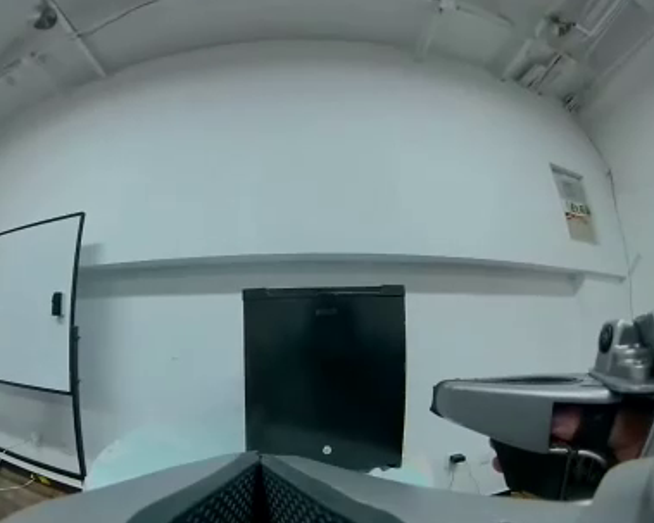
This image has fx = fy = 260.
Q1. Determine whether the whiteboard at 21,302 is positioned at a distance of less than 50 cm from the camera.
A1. no

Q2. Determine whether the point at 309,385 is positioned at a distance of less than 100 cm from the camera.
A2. yes

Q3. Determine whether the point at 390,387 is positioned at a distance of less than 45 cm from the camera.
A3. no

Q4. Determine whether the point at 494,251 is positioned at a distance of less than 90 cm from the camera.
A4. no

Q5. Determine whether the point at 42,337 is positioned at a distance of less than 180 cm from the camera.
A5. yes

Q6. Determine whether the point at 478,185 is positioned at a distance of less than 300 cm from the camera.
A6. yes

